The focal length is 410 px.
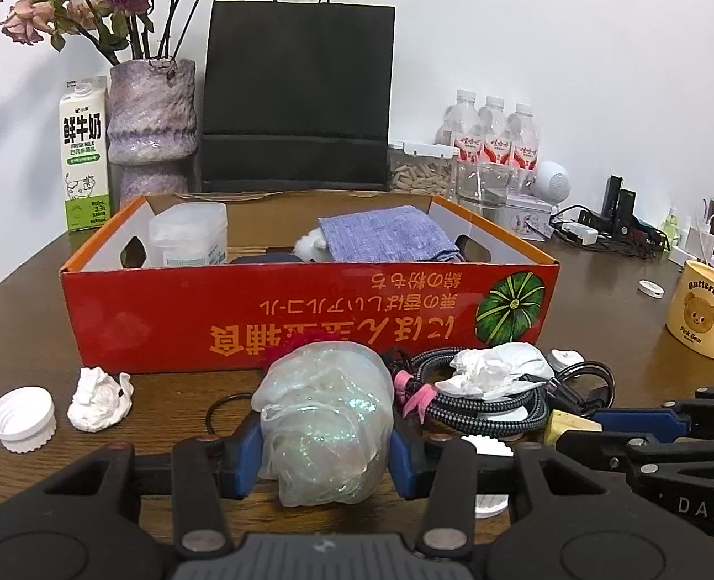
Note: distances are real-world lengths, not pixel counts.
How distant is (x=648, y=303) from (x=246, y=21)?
641mm

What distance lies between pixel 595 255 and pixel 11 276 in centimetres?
83.5

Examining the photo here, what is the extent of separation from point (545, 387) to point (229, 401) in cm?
18.8

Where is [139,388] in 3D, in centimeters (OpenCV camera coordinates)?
(-12.9, 5.7, 21.5)

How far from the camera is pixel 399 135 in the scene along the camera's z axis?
2.194ft

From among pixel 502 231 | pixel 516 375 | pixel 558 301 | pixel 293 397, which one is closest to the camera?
pixel 293 397

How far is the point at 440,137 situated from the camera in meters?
0.672

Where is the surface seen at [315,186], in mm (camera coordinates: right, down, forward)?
(-56, -145, 561)

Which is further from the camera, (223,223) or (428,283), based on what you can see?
(223,223)

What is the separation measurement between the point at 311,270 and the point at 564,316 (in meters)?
0.272

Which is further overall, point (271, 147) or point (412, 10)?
point (412, 10)

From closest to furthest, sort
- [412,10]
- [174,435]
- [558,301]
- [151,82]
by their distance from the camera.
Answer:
[174,435], [558,301], [151,82], [412,10]

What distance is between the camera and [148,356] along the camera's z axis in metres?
0.222

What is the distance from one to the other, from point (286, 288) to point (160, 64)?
42.4 centimetres

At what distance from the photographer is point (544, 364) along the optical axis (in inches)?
9.63

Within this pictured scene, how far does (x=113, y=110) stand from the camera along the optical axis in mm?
460

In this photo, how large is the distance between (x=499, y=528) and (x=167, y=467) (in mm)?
142

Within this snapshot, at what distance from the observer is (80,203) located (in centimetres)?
50.3

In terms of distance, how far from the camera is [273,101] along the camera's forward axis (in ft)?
1.664

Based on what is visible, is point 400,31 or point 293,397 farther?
point 400,31

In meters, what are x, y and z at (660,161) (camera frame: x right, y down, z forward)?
(0.762, -0.332, 0.787)

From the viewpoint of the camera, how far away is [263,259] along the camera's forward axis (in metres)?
0.339

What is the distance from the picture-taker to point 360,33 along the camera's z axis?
1.594ft
